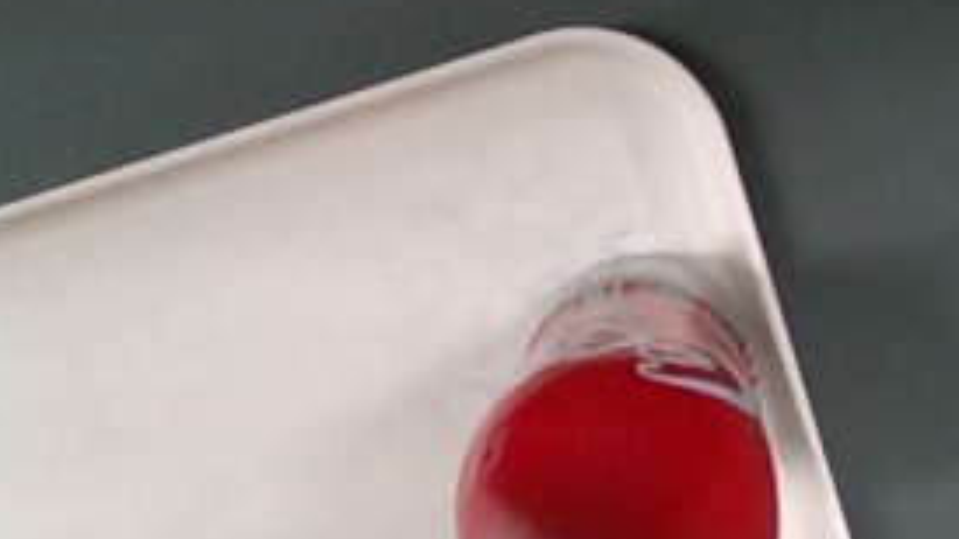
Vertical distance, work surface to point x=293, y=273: 0.00 m
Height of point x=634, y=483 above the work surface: 0.11 m
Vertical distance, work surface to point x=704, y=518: 0.11 m
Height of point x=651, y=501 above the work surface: 0.11 m
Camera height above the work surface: 0.32 m
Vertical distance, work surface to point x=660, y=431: 0.10 m
